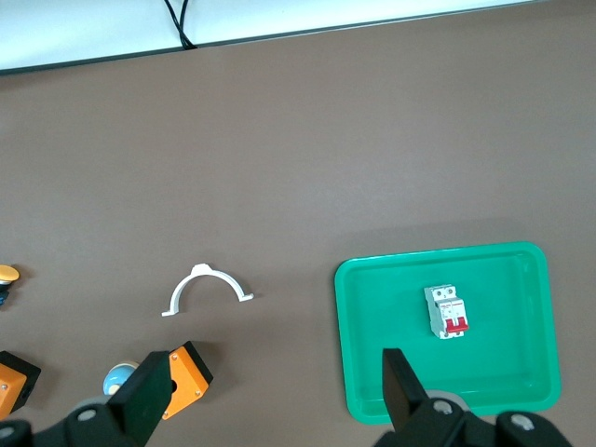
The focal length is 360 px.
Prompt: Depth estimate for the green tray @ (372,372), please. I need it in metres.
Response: 0.588 metres

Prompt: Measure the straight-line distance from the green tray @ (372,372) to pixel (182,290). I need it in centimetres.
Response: 34.4 centimetres

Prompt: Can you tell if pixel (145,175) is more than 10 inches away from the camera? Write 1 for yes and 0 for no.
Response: 1

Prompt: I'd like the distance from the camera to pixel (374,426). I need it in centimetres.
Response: 58.6 centimetres

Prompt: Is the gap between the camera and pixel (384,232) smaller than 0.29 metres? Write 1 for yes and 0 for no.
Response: 0

